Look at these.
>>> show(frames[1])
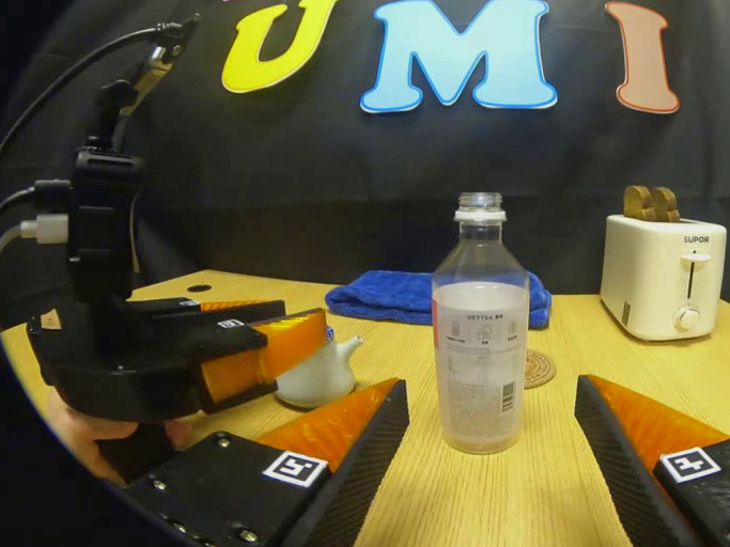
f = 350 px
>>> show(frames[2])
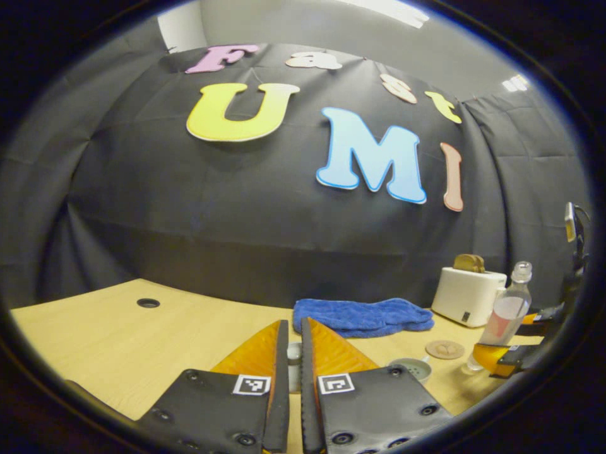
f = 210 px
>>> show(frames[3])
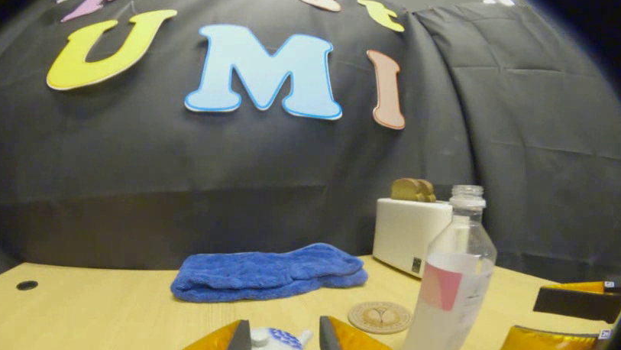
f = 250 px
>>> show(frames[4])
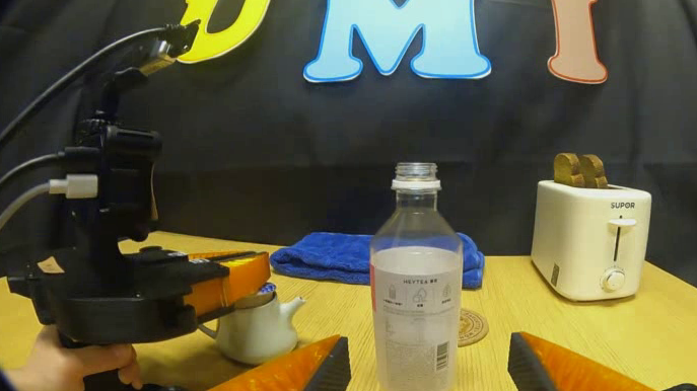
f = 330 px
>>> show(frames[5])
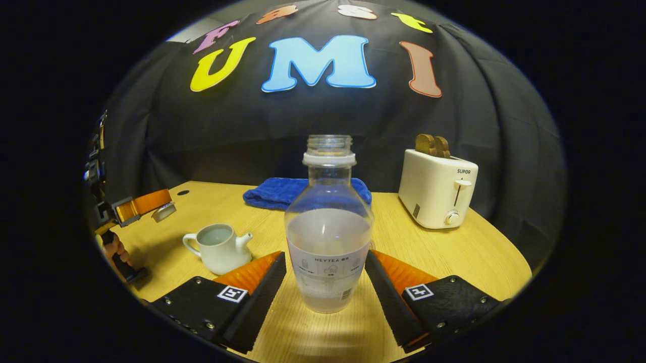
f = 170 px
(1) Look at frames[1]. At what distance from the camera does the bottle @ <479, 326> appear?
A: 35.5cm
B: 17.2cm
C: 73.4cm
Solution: B
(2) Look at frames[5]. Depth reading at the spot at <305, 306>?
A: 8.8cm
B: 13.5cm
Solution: B
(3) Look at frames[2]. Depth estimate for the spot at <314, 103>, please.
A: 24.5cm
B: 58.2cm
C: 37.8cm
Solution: B
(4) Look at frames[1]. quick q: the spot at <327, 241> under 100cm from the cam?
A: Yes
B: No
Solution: A
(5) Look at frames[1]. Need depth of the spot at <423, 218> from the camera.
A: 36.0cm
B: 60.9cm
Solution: B
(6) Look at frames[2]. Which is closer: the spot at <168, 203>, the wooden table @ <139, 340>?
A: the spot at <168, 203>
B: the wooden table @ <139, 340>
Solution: B
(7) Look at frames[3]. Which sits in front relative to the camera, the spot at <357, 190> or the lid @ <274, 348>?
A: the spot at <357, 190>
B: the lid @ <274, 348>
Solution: B
